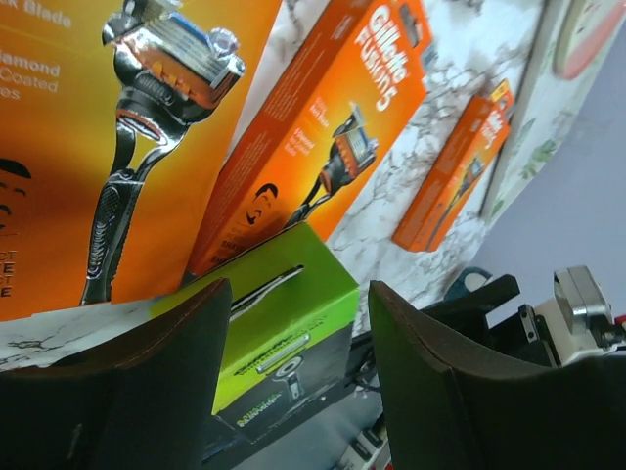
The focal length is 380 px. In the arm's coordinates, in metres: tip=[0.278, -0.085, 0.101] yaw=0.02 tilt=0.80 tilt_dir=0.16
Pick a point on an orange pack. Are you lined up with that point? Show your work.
Orange pack: at (339, 107)
Going straight down, the gripper lands at: (203, 212)
Error right in the image: about 0.093 m
Error up in the image: about 0.021 m
Image right, in the arm's axes = (cos(yaw), sin(yaw)) = (cos(0.02), sin(0.02)) = (1.000, 0.020)
Image up, in the arm's axes = (-sin(yaw), cos(yaw)) = (-0.020, 1.000)
Move = error right * image right + error up * image up = 0.093 * (1.000, 0.020) + 0.021 * (-0.020, 1.000) = (0.093, 0.023) m
New position = tip + move = (0.278, -0.085) + (0.093, 0.023) = (0.371, -0.062) m
Length of the move = sqrt(0.093^2 + 0.023^2) = 0.096 m
Lined up (within 0.02 m)? 0.096 >= 0.02, so no
